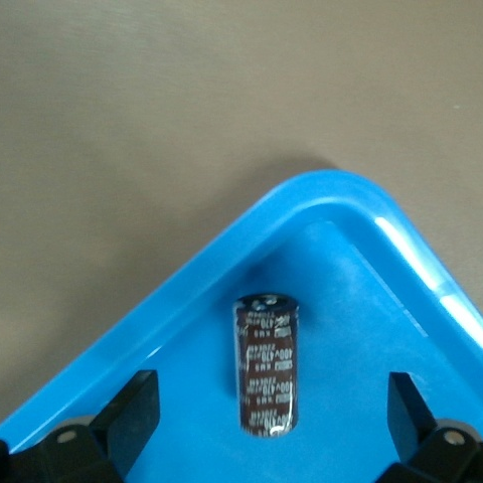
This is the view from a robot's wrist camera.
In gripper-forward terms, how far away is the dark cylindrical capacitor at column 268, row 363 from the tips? 0.6 cm forward.
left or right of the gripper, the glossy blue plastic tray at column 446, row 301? For the glossy blue plastic tray at column 446, row 301, it's right.
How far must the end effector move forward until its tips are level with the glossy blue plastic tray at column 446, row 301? Around 0.9 cm forward.
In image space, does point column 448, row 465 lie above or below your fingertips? Point column 448, row 465 appears below the fingertips in the picture.
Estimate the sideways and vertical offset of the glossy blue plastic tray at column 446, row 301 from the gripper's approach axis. The alignment correction needed for the glossy blue plastic tray at column 446, row 301 in the gripper's own frame is 7.5 cm right and 3.7 cm up.
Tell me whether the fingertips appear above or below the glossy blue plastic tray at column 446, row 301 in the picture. In the picture, the fingertips are below the glossy blue plastic tray at column 446, row 301.
